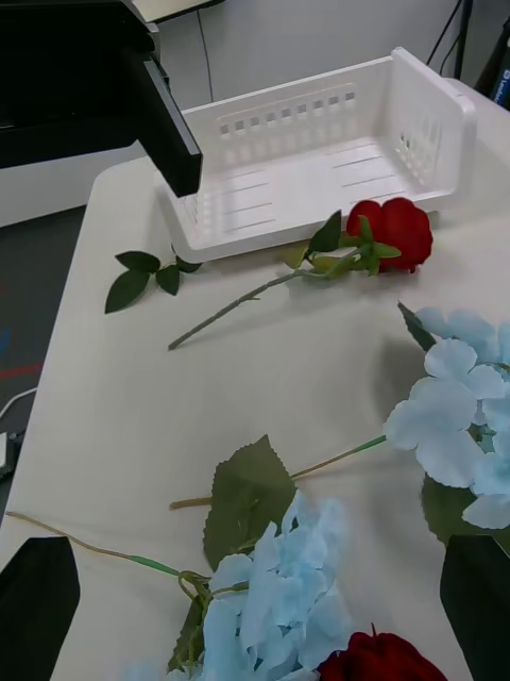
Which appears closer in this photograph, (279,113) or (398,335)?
(398,335)

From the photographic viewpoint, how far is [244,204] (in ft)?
2.06

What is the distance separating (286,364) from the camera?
42.2 cm

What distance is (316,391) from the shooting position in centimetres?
39.4

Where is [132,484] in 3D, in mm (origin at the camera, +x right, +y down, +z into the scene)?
(-104, 127, 369)

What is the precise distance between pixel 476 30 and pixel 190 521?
2504 millimetres

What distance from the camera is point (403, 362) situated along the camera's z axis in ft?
1.29

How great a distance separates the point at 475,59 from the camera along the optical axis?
6.596 feet

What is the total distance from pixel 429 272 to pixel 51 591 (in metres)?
0.47

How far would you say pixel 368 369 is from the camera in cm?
39.7

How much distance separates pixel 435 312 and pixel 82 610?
35.4cm

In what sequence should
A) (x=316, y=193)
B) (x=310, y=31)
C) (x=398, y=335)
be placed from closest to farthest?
(x=398, y=335) → (x=316, y=193) → (x=310, y=31)

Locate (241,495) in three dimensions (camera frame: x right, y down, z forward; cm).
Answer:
(-0.6, 11.6, 31.7)

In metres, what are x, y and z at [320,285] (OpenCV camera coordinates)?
(0.082, -0.065, 0.487)

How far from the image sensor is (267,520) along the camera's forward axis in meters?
0.30

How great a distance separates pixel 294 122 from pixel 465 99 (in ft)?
0.89

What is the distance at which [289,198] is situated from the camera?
24.23 inches

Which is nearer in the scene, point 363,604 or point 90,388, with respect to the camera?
point 363,604

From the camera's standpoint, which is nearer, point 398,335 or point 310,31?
point 398,335

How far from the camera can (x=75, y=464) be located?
15.60 inches

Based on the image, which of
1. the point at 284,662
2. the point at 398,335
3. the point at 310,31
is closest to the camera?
the point at 284,662

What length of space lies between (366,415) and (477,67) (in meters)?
2.42

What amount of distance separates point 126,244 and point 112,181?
0.774 feet
